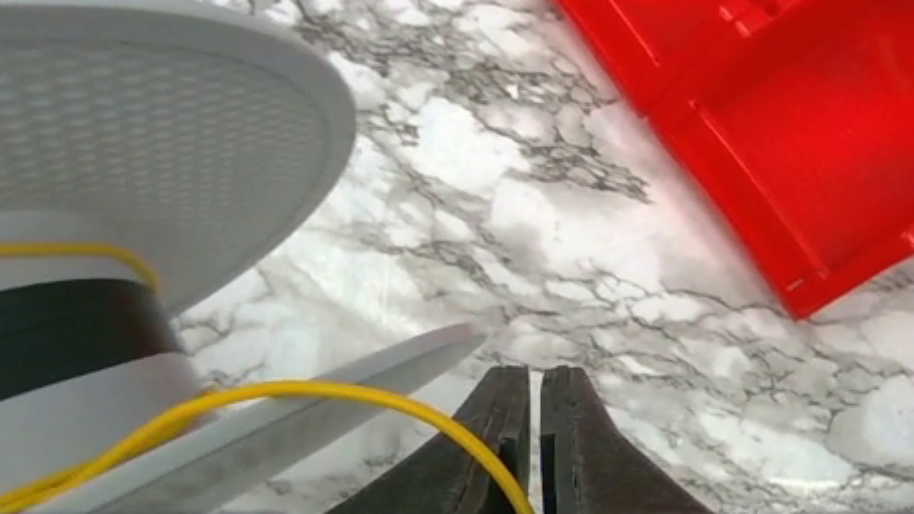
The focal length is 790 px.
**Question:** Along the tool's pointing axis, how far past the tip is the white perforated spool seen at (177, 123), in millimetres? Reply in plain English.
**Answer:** The white perforated spool seen at (177, 123) lies ahead of the gripper tips, along the gripper axis, by 38 mm.

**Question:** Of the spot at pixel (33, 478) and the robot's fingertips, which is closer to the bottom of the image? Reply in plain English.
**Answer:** The spot at pixel (33, 478) is nearer the bottom of the image than the robot's fingertips.

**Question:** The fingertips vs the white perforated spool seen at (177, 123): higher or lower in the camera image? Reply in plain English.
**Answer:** The fingertips are lower in the camera image.

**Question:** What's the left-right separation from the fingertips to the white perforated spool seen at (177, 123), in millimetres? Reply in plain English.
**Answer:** The lateral shift required before the jaws line up with the white perforated spool seen at (177, 123) is 68 mm to the left.

